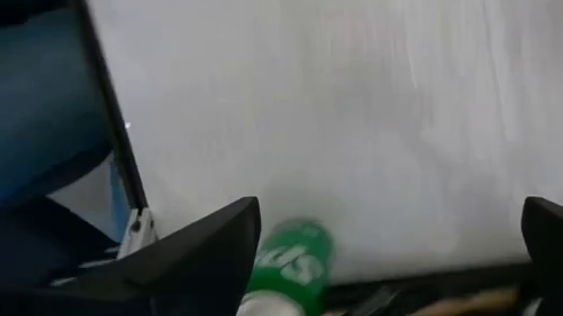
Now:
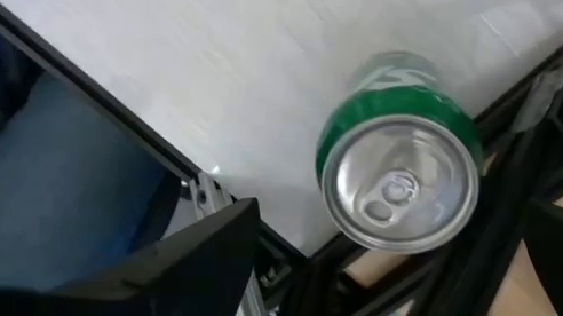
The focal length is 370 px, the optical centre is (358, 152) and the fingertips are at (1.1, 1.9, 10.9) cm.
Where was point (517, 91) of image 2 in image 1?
[368, 286]
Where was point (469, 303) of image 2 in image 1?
out of view
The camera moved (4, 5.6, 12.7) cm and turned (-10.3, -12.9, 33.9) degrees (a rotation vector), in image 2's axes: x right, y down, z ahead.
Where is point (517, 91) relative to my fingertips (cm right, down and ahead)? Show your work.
In image 1: (368, 286)
Lens distortion: small
Corrected for the turn = (368, 286) rotated by (10.3, 12.9, -33.9) degrees = (502, 171)
Parallax in y = 171 − 91 = 80 px
Pixels from centre = 171 − 152 = 19 px
Depth = (focal length × move down − pixels from centre × move ahead) / parallax = (370 × 5.6 − 19 × 12.7) / 80 = (2072 − 241.3) / 80 = 1830.7 / 80 = 22.9 cm
Right of the camera ≈ 10.0 cm
Down from the camera ≈ -3.8 cm
Offset = (right, down, depth) − fingertips = (10.0, -3.8, 22.9) − (1.1, 1.9, 10.9) = (8.9, -5.7, 12.0) cm
Is that point where the fingertips would close? no
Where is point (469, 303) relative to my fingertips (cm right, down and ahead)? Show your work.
In image 1: out of view, so can't triangulate
Depth by eye ≈ 14.2 cm
Right of the camera = (x − centre x) × depth / focal length = (469 − 358) × 14.2 / 370 = 4.3 cm
Down from the camera = (y − centre y) × depth / focal length = (303 − 152) × 14.2 / 370 = 5.8 cm
Offset = (right, down, depth) − fingertips = (4.3, 5.8, 14.2) − (1.1, 1.9, 10.9) = (3.2, 3.9, 3.3) cm
Is that point where the fingertips would close? no
